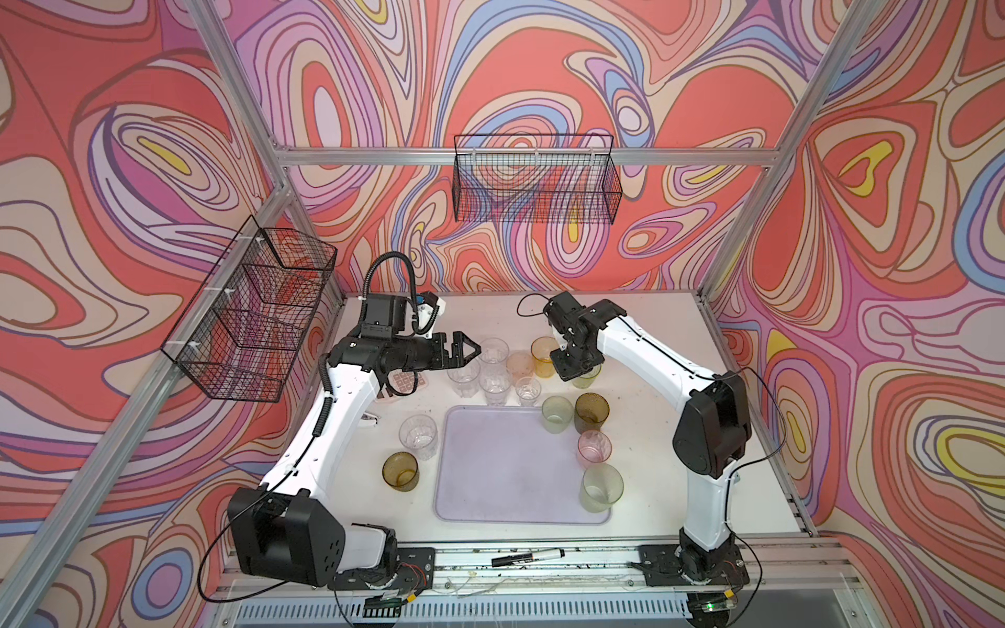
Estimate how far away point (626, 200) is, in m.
1.032
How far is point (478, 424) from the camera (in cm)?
94.1
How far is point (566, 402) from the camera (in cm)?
90.4
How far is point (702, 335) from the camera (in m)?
1.133
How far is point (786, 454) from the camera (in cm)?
92.1
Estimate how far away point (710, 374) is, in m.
0.531
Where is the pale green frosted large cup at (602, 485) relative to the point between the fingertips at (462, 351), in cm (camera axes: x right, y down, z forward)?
29.8, 29.4, 5.3
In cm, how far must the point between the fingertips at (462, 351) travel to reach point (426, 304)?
13.2
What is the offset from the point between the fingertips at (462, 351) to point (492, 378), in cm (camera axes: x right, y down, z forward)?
5.2, 7.9, 21.1
